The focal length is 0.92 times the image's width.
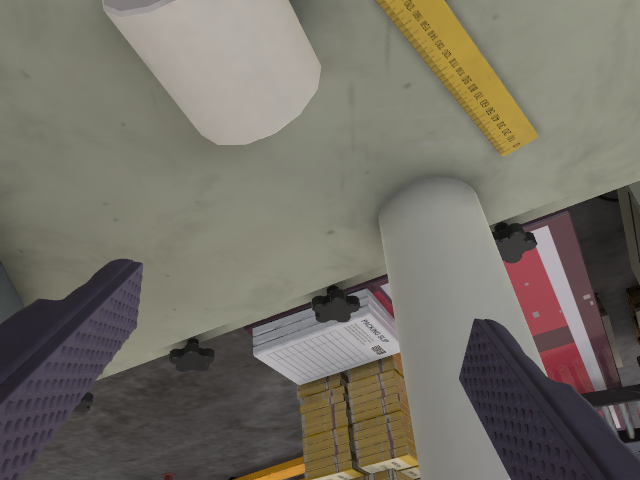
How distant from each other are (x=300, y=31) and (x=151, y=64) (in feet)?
0.286

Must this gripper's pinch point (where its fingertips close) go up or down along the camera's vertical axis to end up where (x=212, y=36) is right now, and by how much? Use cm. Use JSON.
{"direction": "up", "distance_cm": 13.1}

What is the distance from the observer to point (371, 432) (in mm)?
1224

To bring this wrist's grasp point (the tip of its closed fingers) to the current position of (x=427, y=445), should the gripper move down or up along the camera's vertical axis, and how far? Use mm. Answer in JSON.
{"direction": "down", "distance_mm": 112}

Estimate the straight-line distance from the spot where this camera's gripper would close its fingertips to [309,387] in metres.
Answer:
1.183

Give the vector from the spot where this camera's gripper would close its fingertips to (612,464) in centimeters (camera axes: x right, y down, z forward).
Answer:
(6.6, 1.8, -8.2)

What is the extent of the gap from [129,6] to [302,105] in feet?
0.357

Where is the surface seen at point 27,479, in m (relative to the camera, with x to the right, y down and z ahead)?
(-1.872, 1.532, 3.788)

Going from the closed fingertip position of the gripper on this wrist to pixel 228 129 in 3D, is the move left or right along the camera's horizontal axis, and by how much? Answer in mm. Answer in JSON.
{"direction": "left", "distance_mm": 49}

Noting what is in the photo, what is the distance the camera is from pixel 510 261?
25.65 inches

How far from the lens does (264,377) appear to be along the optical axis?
2949mm

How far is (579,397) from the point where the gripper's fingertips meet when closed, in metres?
0.090

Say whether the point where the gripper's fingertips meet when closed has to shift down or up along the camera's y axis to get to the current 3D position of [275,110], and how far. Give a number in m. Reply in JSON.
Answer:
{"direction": "up", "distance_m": 0.104}

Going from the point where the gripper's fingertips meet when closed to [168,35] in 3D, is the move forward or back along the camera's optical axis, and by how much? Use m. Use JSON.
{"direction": "forward", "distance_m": 0.089}

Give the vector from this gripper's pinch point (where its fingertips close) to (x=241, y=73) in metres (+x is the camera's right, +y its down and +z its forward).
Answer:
(-0.037, -0.118, 0.112)

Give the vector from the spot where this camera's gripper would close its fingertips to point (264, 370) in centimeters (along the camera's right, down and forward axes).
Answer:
(-26.6, 60.8, 268.2)

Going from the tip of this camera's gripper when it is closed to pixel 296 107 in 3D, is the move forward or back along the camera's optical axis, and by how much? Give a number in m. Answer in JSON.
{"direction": "forward", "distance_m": 0.143}

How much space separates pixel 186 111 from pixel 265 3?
0.084 meters

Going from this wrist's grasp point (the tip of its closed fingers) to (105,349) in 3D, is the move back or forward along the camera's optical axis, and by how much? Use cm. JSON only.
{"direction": "back", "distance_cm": 3.5}

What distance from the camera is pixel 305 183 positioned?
515 millimetres
